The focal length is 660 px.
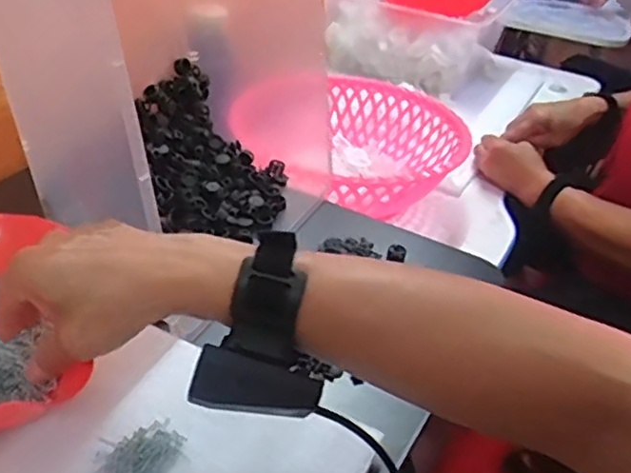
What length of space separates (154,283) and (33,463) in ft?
0.497

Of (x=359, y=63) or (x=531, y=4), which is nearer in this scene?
(x=359, y=63)

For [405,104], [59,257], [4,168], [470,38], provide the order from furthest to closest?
[470,38] > [405,104] > [4,168] > [59,257]

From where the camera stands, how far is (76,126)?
1.628ft

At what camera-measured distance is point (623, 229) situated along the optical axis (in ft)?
2.737

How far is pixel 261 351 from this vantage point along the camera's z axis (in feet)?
1.168

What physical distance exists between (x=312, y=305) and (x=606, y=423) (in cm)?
14.9

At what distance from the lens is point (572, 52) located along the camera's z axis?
1460mm

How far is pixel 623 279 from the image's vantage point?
0.861m

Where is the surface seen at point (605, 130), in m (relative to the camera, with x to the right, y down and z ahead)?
(0.411, -0.150, 1.012)

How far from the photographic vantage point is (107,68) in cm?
39.4

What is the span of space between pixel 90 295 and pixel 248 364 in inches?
3.75

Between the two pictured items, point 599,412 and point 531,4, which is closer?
point 599,412

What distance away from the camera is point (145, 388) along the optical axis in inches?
17.96

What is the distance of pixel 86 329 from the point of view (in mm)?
357

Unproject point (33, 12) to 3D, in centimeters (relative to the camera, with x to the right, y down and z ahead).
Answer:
(-18.8, -14.9, 42.8)

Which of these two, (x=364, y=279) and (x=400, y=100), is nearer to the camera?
(x=364, y=279)

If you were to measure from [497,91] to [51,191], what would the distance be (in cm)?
93.0

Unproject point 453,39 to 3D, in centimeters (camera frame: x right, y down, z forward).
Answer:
(22.0, -31.9, 112.4)

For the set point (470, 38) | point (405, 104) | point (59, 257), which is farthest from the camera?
point (470, 38)

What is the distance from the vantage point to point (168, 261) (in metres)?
0.352

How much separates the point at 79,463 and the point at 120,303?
0.126m

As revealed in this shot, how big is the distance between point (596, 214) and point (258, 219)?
46.1cm
